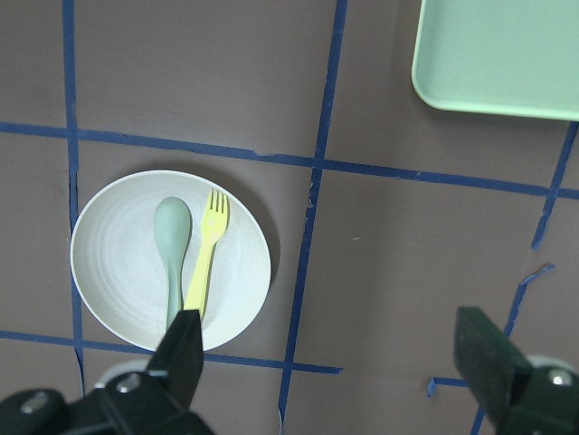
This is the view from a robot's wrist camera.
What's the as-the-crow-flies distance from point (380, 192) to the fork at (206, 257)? 7.4 in.
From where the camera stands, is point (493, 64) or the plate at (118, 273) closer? Point (493, 64).
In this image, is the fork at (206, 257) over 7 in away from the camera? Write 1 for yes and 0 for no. 1
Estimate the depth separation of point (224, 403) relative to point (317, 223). 2.7 in.
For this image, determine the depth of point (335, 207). 16.9 in.
